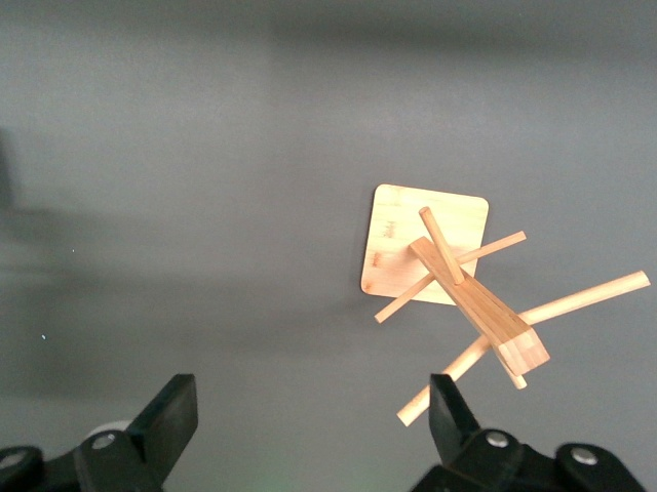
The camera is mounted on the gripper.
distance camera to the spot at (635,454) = 0.63 m.
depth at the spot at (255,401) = 0.63 m.
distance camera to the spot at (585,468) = 0.09 m.
